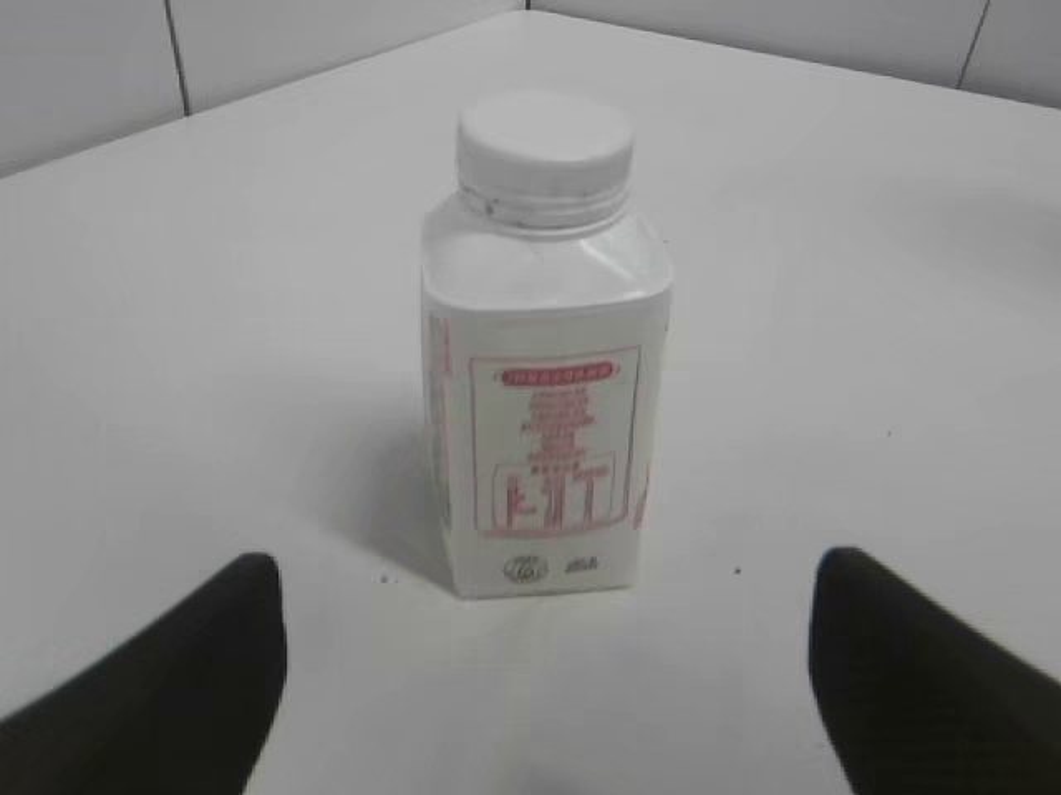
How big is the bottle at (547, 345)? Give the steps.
Real span ~ 14.0 cm
Opposite edges: (547, 93), (547, 592)
Apparent span = 592 - 93 = 499 px
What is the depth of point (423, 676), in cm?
22.3
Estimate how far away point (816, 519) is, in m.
0.276
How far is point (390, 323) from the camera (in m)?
0.360
